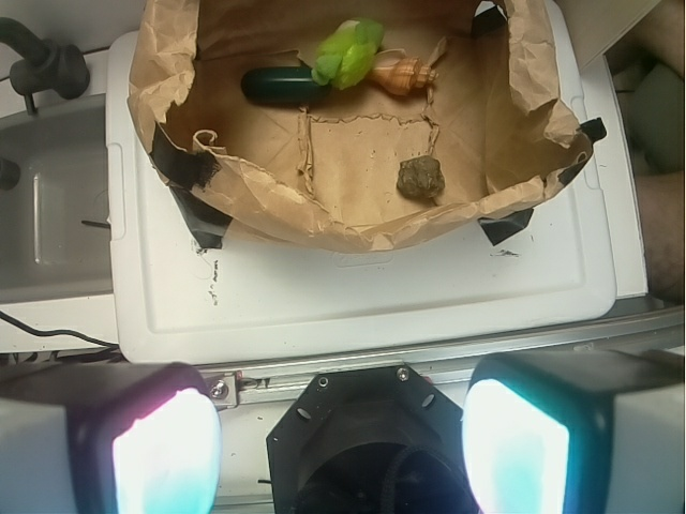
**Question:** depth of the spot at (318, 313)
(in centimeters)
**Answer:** 28.1 cm.

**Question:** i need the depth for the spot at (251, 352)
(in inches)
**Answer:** 11.0 in.

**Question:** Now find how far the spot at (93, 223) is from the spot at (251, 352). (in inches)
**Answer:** 8.9 in.

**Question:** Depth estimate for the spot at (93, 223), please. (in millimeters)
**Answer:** 355 mm.

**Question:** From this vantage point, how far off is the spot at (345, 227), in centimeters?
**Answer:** 15.7 cm.

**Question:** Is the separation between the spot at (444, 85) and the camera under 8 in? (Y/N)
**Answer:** N.

